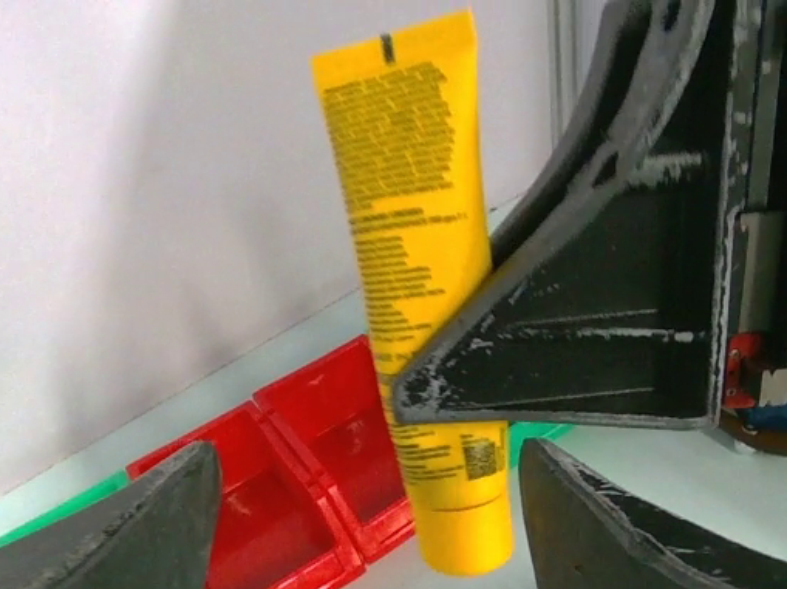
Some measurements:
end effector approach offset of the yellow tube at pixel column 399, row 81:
0.080 metres.
